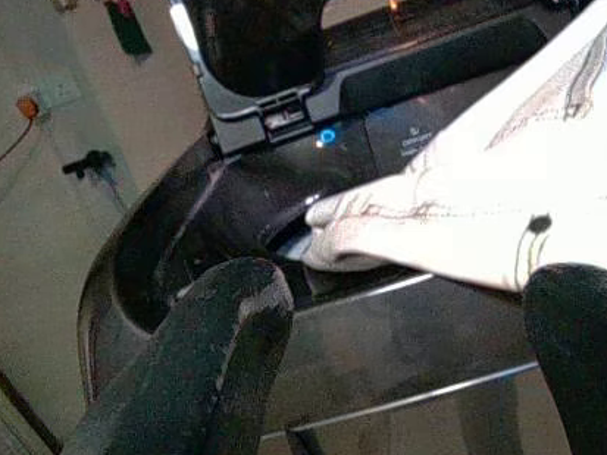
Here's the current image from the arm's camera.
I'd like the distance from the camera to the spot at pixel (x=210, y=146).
22.1 in
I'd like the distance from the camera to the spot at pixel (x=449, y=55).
22.4 in
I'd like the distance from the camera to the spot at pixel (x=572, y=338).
3.4 in
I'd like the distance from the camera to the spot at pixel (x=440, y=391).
9.2 in
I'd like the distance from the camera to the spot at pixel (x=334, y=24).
23.9 in
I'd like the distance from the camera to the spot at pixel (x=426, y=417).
9.4 in
